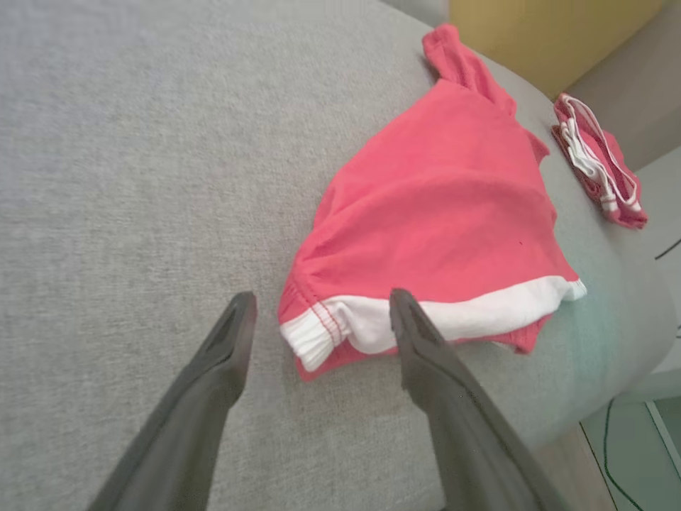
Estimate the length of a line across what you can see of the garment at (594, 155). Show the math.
Real span: about 18.8 cm
Endpoints: (560, 95), (637, 229)
Span in the image = sqrt((637 - 560)^2 + (229 - 95)^2) = 155 px
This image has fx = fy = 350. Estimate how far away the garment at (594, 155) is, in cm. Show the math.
Distance = focal length * real span / span in the image = 350 * 18.8 / 155 = 42.5 cm
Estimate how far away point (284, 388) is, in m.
0.151
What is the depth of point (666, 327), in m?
0.438
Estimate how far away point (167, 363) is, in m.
0.131
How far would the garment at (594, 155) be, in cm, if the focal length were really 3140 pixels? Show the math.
Distance = focal length * real span / span in the image = 3140 * 18.8 / 155 = 380.9 cm
